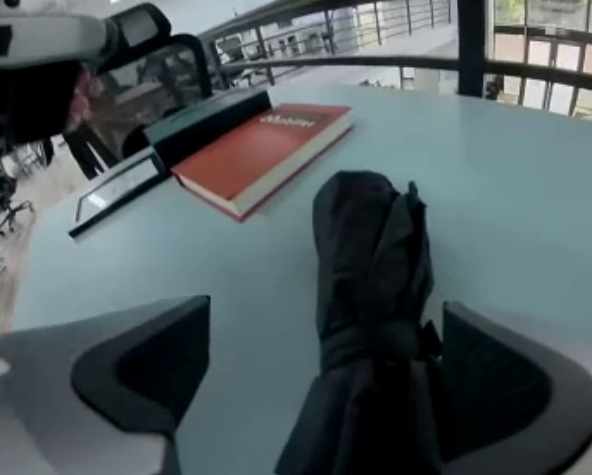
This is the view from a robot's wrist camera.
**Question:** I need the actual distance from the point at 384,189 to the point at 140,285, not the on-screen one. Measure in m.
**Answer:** Approximately 0.282 meters.

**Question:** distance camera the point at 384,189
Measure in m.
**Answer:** Approximately 0.186 meters.

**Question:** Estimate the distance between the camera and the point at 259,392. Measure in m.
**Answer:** Approximately 0.185 meters.

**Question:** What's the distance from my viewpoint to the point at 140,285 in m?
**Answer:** Approximately 0.287 meters.

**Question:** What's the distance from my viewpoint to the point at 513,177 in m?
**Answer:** Approximately 0.234 meters.

